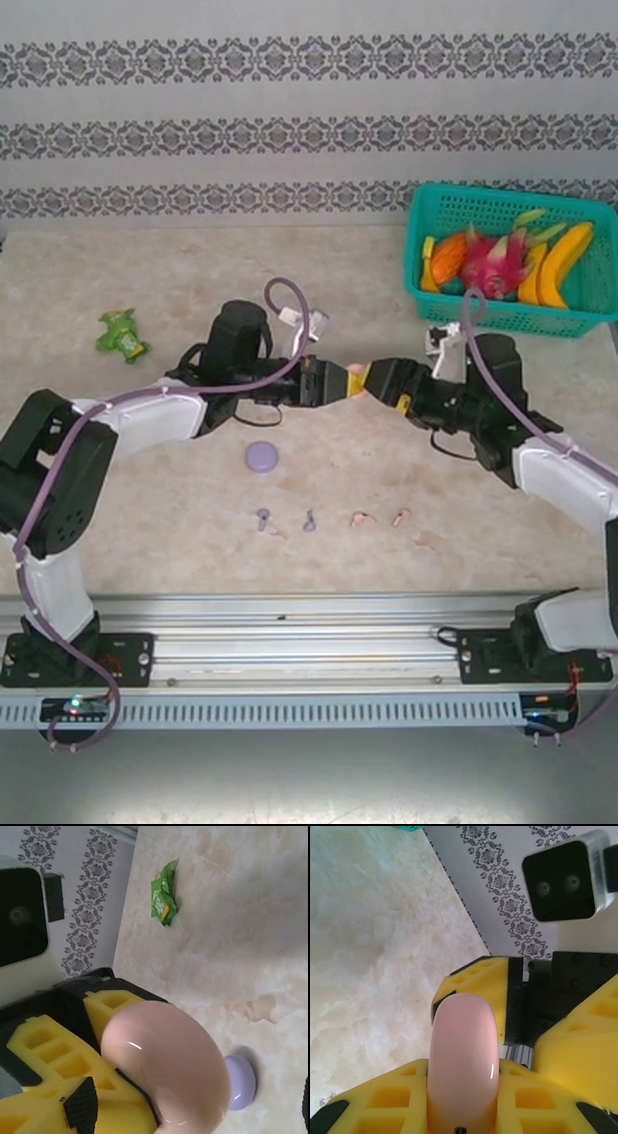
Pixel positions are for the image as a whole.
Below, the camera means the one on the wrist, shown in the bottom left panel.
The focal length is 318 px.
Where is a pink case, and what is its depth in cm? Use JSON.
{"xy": [168, 1071], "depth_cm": 9.1}
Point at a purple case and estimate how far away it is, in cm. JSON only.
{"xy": [241, 1082], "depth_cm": 27.6}
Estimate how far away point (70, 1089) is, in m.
0.081
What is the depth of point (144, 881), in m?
0.661
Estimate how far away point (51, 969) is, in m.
0.155
